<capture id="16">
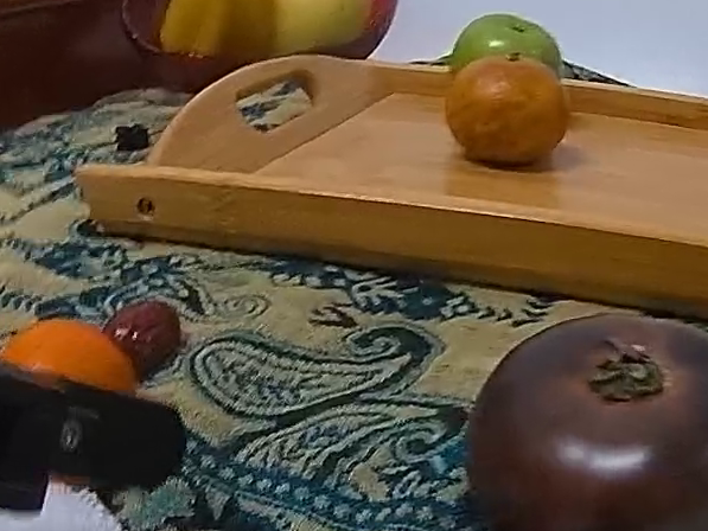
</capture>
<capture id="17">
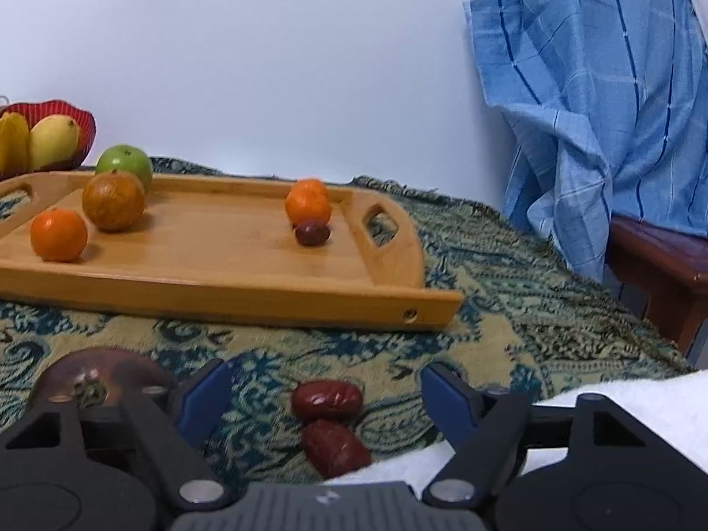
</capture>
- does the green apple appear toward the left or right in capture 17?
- left
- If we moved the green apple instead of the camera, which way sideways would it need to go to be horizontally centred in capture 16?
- left
